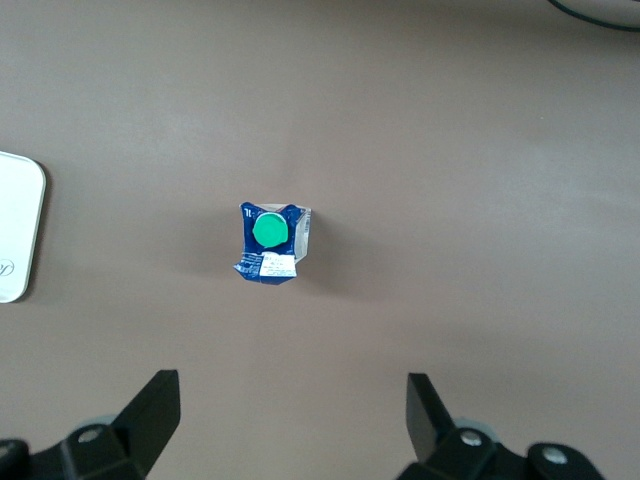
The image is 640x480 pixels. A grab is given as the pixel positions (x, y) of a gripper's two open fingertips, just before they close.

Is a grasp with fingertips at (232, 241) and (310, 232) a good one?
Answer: Yes

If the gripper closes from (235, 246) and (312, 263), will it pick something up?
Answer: Yes

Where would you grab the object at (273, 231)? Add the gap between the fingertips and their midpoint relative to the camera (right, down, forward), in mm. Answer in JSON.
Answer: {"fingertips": [[236, 240], [306, 245]], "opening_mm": 74, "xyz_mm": [-53, 1, 405]}

